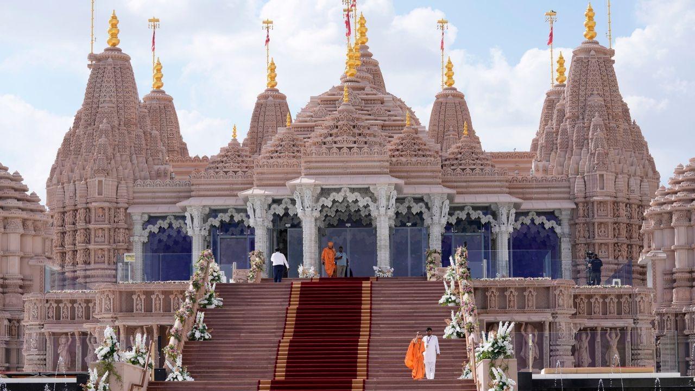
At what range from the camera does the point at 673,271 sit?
62.9m

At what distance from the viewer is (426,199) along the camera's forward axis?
65.1m

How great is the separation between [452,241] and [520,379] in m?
23.0

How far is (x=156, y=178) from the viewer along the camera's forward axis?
74.7 meters

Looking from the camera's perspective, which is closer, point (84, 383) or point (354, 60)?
point (84, 383)

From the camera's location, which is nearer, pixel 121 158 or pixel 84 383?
pixel 84 383

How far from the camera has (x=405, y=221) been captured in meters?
66.0

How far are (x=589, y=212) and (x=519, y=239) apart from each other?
3.17m

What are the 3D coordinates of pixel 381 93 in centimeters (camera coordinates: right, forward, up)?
(156, 7725, 462)

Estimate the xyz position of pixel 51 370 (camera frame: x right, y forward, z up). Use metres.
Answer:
(-10.32, 59.69, -6.11)

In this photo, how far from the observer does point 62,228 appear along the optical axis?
71688 millimetres

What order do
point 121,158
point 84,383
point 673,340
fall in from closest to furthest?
point 84,383, point 673,340, point 121,158

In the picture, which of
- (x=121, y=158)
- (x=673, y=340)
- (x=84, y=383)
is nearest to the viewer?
(x=84, y=383)

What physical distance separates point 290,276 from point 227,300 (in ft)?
41.3

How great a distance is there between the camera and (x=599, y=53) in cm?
7462

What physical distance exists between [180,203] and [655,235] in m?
18.6

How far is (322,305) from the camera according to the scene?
51.0 meters

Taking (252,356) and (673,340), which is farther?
(673,340)

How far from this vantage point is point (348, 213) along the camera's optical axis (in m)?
65.6

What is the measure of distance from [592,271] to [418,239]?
697cm

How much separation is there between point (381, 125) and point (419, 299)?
18.8m

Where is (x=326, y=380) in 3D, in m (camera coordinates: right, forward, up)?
(-0.55, 44.09, -4.78)

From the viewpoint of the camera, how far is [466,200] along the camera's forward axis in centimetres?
6694
